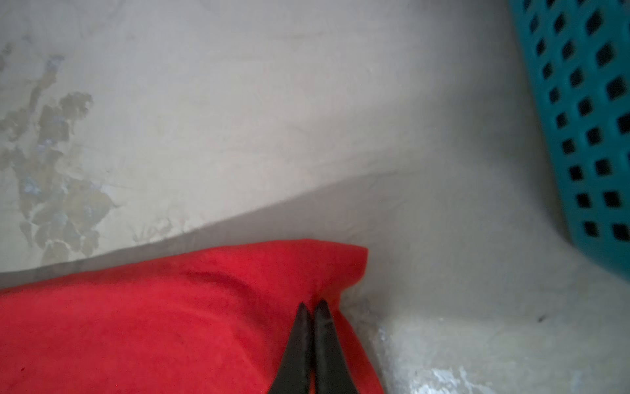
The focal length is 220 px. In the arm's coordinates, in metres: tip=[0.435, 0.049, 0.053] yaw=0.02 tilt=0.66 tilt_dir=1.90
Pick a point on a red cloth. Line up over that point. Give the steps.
Red cloth: pixel (182, 323)
Where the gripper would land: (322, 299)
Gap right in the picture ≈ -0.091 m
Gap up in the picture ≈ -0.018 m
Picture right, in the arm's axes = (cos(yaw), sin(yaw)) = (cos(0.02), sin(0.02)) = (1.000, 0.020)
Picture up, in the arm's axes = (-sin(yaw), cos(yaw)) = (-0.020, 1.000)
Move = gap right × picture right + gap up × picture up = -0.091 × (1.000, 0.020) + (-0.018) × (-0.020, 1.000) = (-0.091, -0.020) m
Target = tip + move = (0.435, 0.049) + (-0.091, -0.020) = (0.344, 0.029) m
Length of the move = √((-0.091)² + (-0.020)²) = 0.093 m
Lined up to begin with (within 0.02 m)? 0.093 ≥ 0.02, so no
